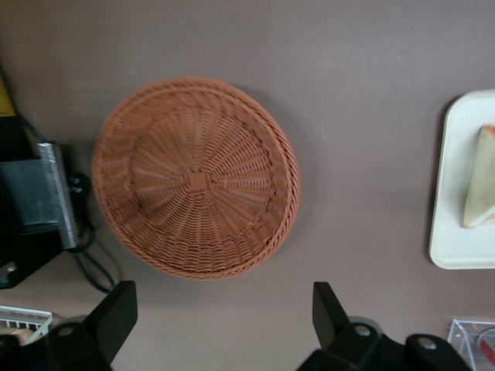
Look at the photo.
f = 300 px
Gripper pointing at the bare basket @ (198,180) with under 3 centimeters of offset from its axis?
No
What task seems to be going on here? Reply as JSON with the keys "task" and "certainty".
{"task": "possibly picking up and moving an item on the table with a gripper", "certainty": "low"}
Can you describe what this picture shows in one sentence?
A camera looks down on a grey-brown surface holding a round woven basket, a white plate with a pale wedge-shaped item, and other partly visible containers, with black gripper fingers at the bottom edge and dark equipment on the left.
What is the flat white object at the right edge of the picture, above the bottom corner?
It is a white plate or tray with rounded corners.
